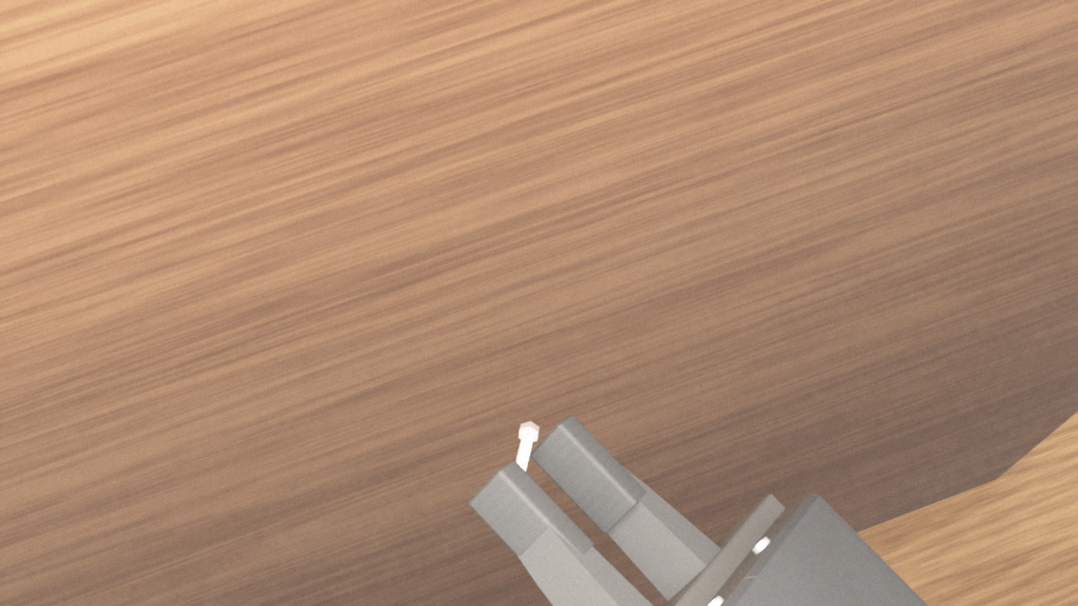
1. Can you measure point (x=855, y=560) to the bolt seen at (x=527, y=439)?
(1) 8.6cm (2) 18.8cm
1
2. Can you measure point (x=105, y=261) to point (x=746, y=519)?
(1) 17.8cm (2) 9.0cm
1
3. Can you measure point (x=497, y=422) to point (x=433, y=586)?
(1) 44.6cm (2) 31.5cm
2
4. Can you measure point (x=31, y=509) to point (x=553, y=585)?
(1) 16.2cm (2) 26.8cm
2
5. Check whether the distance from the camera to the bolt seen at (x=527, y=439) is below 65cm.
(1) No (2) Yes
2
